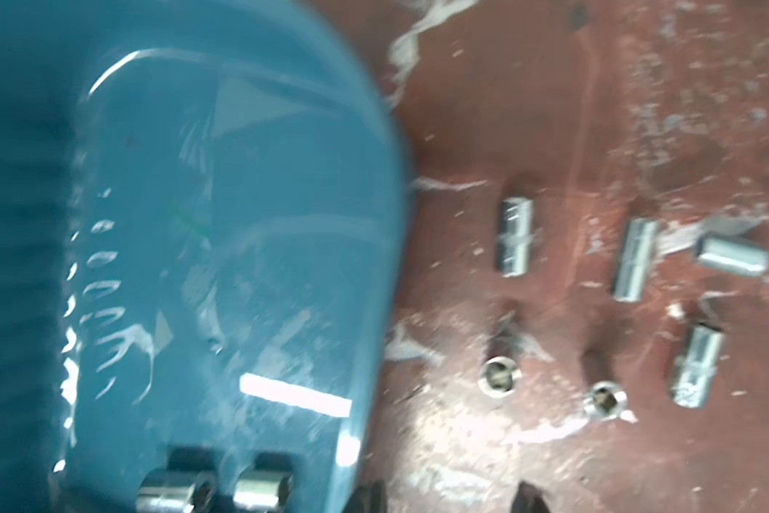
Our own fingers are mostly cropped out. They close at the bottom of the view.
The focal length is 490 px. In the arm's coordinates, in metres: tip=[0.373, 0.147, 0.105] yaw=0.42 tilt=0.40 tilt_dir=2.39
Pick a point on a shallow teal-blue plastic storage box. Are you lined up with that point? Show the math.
Shallow teal-blue plastic storage box: at (131, 178)
Where the gripper would land: (484, 349)
Gap right in the picture ≈ -0.144 m
Gap up in the picture ≈ 0.059 m
Picture right, in the arm's axes = (cos(yaw), sin(yaw)) = (cos(0.42), sin(0.42)) = (0.913, 0.408)
Picture up, in the arm's axes = (-sin(yaw), cos(yaw)) = (-0.408, 0.913)
Move = gap right * picture right + gap up * picture up = -0.144 * (0.913, 0.408) + 0.059 * (-0.408, 0.913) = (-0.156, -0.005) m
Goal = tip + move = (0.373, 0.147) + (-0.156, -0.005) = (0.217, 0.142) m
Length of the move = sqrt((-0.156)^2 + (-0.005)^2) = 0.156 m
Lined up (within 0.02 m)? 0.156 >= 0.02, so no
